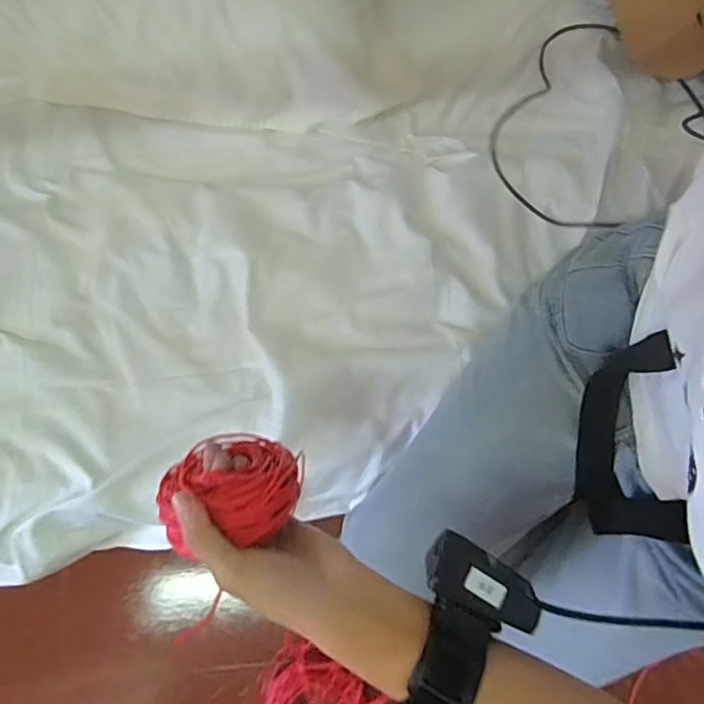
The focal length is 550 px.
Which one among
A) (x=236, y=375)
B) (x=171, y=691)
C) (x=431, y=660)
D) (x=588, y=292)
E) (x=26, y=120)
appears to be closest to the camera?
(x=431, y=660)

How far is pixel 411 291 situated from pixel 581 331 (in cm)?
19.9

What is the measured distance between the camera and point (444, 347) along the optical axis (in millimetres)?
598

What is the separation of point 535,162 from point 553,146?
0.036 metres

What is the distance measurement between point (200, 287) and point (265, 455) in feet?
0.968

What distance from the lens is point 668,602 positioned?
0.505 meters

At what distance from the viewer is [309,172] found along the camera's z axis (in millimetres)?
673

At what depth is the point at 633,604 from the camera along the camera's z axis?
20.28 inches

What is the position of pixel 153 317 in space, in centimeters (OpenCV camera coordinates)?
(-22.7, -4.7, 64.2)

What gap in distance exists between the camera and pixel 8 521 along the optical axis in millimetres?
625

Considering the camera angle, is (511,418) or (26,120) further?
(26,120)

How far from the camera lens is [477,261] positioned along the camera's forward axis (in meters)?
0.611

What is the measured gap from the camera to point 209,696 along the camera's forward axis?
120.2cm

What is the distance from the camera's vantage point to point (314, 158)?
26.72 inches

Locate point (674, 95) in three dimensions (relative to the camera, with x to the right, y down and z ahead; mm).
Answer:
(411, -329, 644)

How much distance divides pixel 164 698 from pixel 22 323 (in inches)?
37.18

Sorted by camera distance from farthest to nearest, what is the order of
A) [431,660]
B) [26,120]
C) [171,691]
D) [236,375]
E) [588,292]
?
1. [171,691]
2. [26,120]
3. [236,375]
4. [588,292]
5. [431,660]

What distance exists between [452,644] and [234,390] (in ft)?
1.149

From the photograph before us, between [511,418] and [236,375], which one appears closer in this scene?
[511,418]

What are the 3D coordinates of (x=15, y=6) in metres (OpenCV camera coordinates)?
(-0.387, -0.402, 0.593)

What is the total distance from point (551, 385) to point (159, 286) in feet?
1.452

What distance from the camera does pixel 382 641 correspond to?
0.345m
